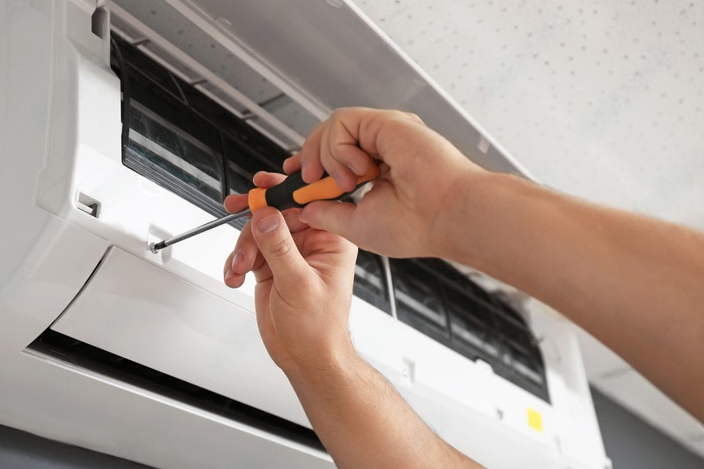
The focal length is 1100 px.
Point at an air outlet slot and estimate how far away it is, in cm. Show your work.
Pixel: (167, 385)
Endpoints: (37, 339), (323, 449)
Span in pixels = √((323 − 37)² + (449 − 339)²) = 306 px
Physical span ≈ 28.0 cm
Distance = focal length × physical span ÷ span in pixels = 1100 × 28.0 ÷ 306 = 100.7 cm
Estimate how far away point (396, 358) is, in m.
1.13
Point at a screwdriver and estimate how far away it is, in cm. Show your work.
Pixel: (279, 200)
Endpoints: (150, 246), (378, 168)
Span in pixels = √((378 − 150)² + (246 − 168)²) = 241 px
Physical span ≈ 19.3 cm
Distance = focal length × physical span ÷ span in pixels = 1100 × 19.3 ÷ 241 = 88.1 cm
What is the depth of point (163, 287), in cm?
92.9
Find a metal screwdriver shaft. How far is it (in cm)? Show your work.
Pixel: (198, 230)
Endpoints: (150, 249), (251, 209)
Span in pixels = √((251 − 150)² + (249 − 209)²) = 109 px
Physical span ≈ 8.9 cm
Distance = focal length × physical span ÷ span in pixels = 1100 × 8.9 ÷ 109 = 89.8 cm
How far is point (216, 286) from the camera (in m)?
0.95
